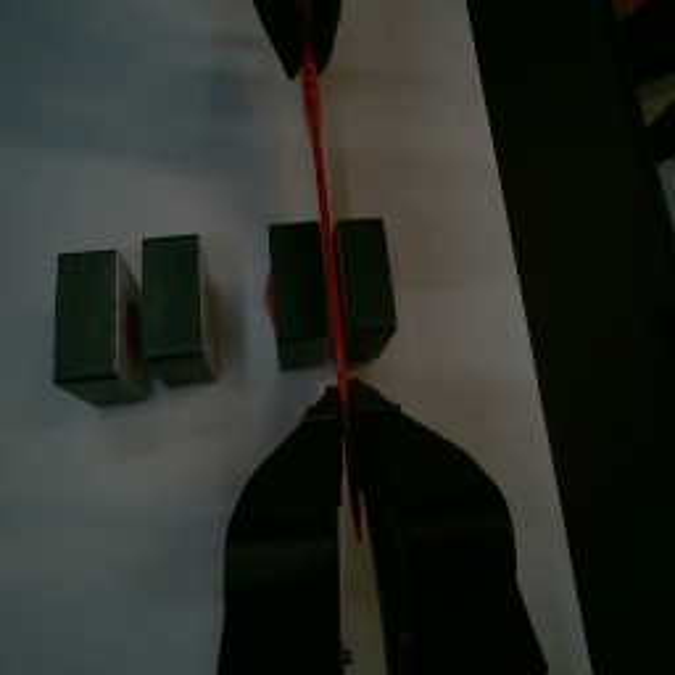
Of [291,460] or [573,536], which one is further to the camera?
[573,536]

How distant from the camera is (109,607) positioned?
0.146m

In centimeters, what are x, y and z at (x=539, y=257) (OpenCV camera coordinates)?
(10.0, -3.3, 20.1)

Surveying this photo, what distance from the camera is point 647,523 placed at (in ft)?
0.597

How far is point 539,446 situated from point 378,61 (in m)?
0.163

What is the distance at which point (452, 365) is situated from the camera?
0.600ft

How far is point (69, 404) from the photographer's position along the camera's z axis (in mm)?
158

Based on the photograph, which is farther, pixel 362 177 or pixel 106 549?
pixel 362 177

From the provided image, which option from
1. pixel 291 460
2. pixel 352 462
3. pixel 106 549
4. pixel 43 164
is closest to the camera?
pixel 291 460

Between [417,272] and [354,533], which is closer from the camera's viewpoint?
[354,533]

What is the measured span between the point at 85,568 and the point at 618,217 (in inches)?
10.77

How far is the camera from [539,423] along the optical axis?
0.601 ft

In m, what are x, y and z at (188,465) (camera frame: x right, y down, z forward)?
(-0.059, 0.036, 0.159)

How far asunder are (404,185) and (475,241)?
1.58 inches

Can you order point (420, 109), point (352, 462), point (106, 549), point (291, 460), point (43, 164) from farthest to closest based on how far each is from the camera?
point (420, 109) → point (43, 164) → point (106, 549) → point (352, 462) → point (291, 460)

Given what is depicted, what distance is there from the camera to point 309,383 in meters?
0.172

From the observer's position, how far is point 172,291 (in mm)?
135

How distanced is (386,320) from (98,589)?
12.7 centimetres

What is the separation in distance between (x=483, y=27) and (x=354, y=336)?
0.172 metres

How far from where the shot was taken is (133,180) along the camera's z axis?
0.179 metres

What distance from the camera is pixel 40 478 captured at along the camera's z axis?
0.152 m

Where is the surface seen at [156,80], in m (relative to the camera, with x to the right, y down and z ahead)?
(-0.086, -0.094, 0.191)

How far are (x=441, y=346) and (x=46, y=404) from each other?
0.537 ft
